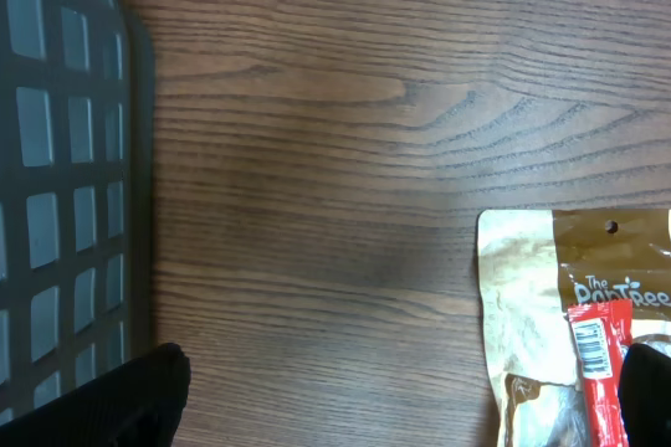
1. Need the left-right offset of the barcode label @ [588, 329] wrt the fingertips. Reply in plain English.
The arm's lateral step to align the jaws with the barcode label @ [588, 329] is 106 mm right.
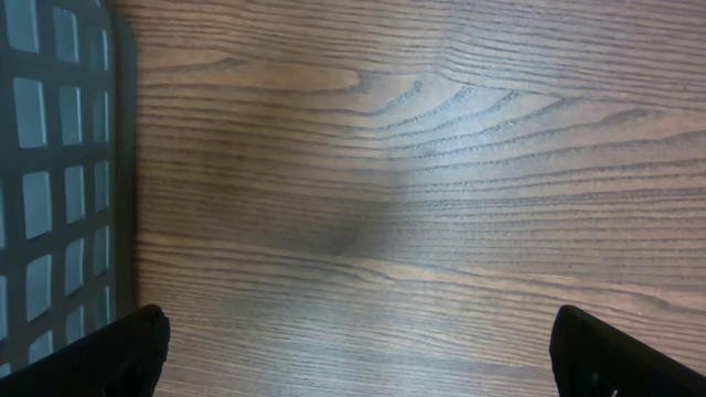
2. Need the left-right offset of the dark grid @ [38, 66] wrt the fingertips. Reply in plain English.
The arm's lateral step to align the jaws with the dark grid @ [38, 66] is 123 mm left.
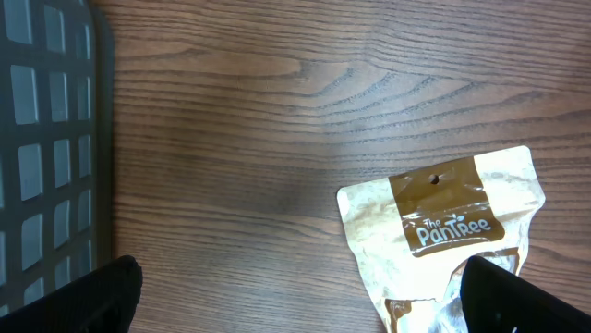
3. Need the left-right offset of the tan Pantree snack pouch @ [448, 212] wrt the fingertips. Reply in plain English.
The arm's lateral step to align the jaws with the tan Pantree snack pouch @ [448, 212] is 127 mm right.
